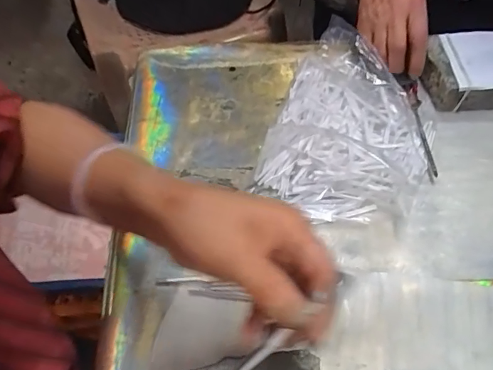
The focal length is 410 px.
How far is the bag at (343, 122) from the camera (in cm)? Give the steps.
Edges: (346, 22), (260, 194)
Actual size ≈ 21.5 cm
Size in pixels = √((346 - 260)² + (194 - 22)²) = 192 px
Distance from the camera = focal length × actual size / size in pixels = 410 × 21.5 / 192 = 45.9 cm
